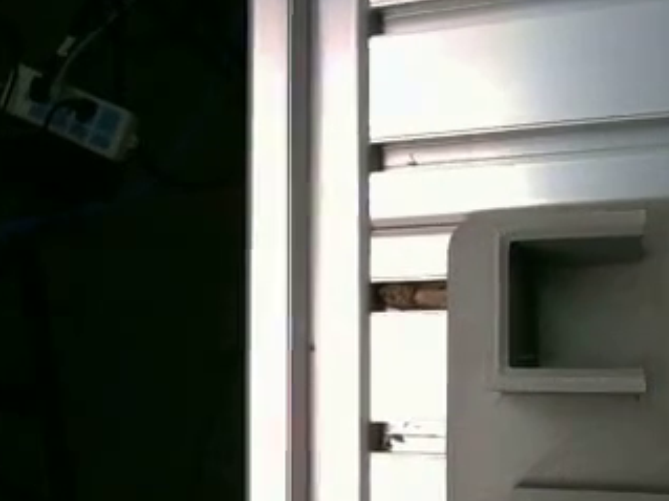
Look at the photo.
Determine the distance from the spot at pixel (193, 353) to the spot at pixel (145, 131). Use centimetres. Return JSON.
=> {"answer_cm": 30.9}
Find the distance between the spot at pixel (34, 68) and the camera. Use centimetres. Return JSON.
=> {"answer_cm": 120.9}
How far from the camera would you say the spot at pixel (206, 149) is in centimetres? Return JSON.
=> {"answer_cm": 110.5}
I want to know how far the spot at pixel (206, 149) is from the spot at pixel (120, 82). Use centimetres. Return JSON.
=> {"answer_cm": 17.0}
Estimate the camera's range to the spot at pixel (193, 353). Use centimetres. Return JSON.
=> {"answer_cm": 106.6}
